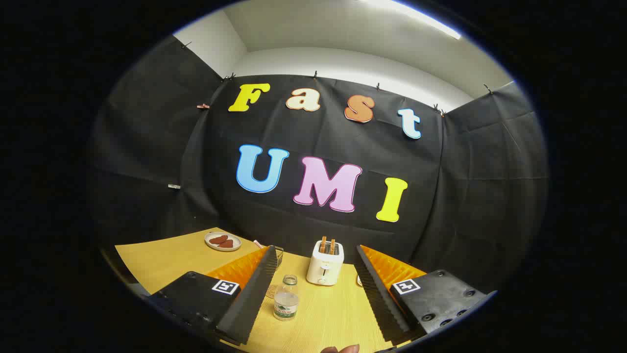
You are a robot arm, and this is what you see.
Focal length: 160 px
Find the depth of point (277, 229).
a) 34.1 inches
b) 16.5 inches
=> a
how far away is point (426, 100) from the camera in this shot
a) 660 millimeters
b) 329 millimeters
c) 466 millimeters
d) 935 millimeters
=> d
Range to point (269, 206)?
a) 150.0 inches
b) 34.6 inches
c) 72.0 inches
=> b
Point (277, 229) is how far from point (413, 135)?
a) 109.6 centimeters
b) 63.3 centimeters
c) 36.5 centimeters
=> a
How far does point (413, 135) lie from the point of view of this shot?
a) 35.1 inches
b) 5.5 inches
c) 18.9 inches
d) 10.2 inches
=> a
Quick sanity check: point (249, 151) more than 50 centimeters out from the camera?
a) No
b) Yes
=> b
